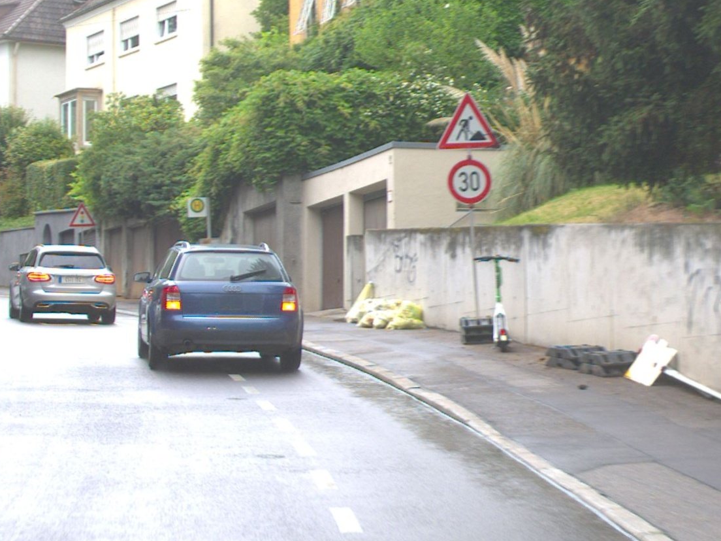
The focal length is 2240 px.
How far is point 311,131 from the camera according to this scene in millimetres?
46860

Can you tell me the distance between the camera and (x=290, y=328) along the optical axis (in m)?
24.4

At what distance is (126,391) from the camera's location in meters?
21.5

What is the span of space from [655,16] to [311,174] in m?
23.8

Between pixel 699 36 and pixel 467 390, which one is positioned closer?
pixel 467 390

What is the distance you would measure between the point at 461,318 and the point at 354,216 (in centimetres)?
1296

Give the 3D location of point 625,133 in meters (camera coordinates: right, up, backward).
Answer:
(2.81, 1.44, -23.64)

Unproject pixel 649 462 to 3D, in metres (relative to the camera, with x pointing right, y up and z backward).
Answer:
(1.99, -1.31, -15.37)

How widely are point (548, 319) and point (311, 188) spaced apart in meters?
19.8

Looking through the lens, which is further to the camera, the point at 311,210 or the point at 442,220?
the point at 311,210

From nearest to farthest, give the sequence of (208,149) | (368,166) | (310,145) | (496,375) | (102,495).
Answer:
(102,495) < (496,375) < (368,166) < (310,145) < (208,149)

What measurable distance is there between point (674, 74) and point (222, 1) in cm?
5577

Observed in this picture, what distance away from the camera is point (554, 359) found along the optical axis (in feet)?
81.9

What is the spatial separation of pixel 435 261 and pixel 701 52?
12.1 meters

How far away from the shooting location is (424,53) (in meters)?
48.3

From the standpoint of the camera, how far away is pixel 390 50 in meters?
48.4

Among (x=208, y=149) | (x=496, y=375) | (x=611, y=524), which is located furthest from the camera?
(x=208, y=149)

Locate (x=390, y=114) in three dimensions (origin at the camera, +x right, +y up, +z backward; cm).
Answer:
(64, 326, -4731)

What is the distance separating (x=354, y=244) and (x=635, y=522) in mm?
33833

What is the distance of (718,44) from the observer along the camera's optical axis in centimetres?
2410

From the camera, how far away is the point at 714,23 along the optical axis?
23.9 metres

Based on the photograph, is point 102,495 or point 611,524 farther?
point 102,495

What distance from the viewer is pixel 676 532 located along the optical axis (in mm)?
11811
